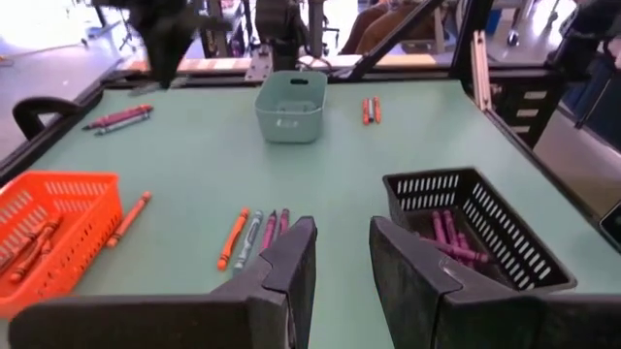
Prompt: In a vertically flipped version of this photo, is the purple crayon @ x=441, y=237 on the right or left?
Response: right

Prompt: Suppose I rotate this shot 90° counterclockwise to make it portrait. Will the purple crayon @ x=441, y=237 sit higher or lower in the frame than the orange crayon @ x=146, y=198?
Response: higher

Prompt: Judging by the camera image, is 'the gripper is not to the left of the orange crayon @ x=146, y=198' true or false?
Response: true

